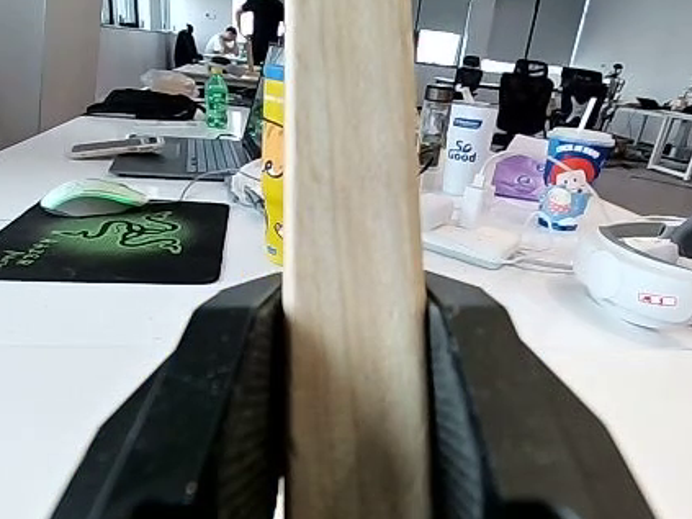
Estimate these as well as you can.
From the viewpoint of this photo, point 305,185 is 8.5 cm away.
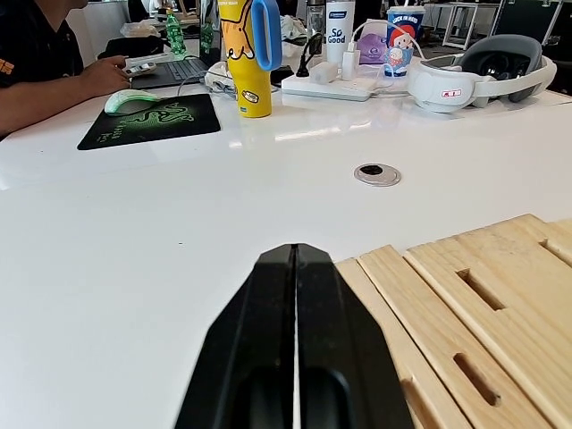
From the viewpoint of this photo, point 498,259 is 20.4 cm away.
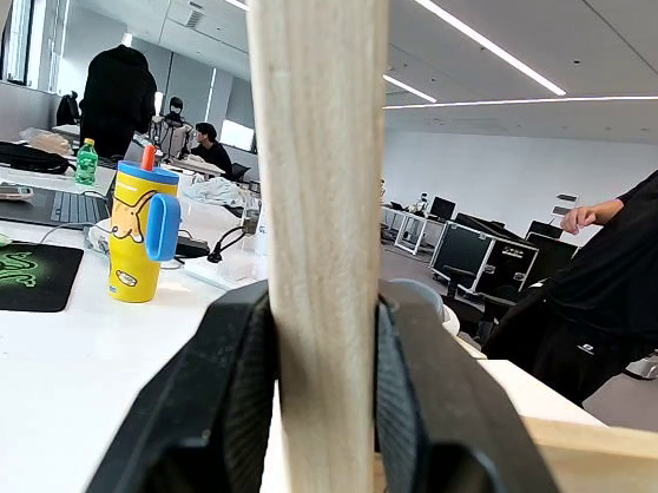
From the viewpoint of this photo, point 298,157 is 7.0 cm away.
